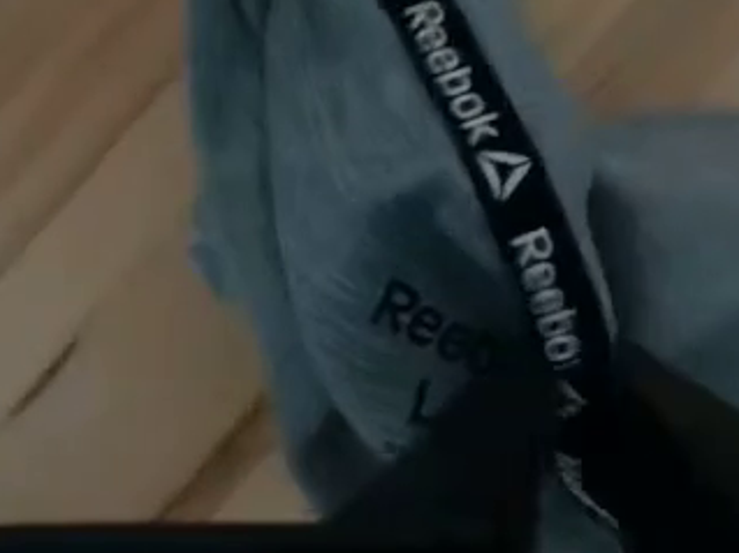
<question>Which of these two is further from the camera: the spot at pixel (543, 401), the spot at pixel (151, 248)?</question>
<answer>The spot at pixel (151, 248).</answer>
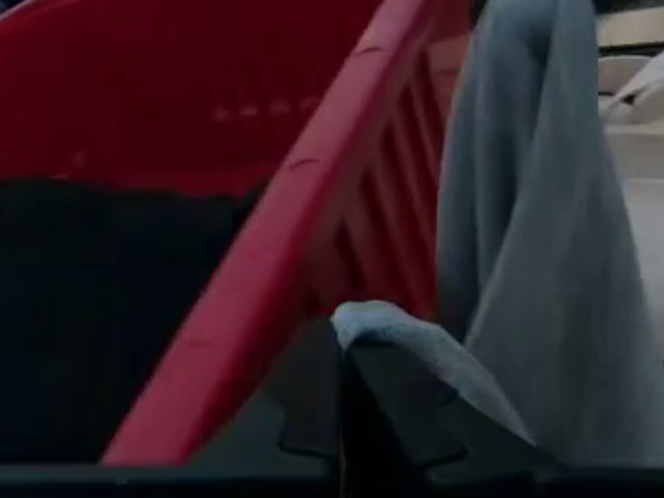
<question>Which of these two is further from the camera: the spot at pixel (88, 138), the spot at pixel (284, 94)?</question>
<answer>The spot at pixel (88, 138).</answer>
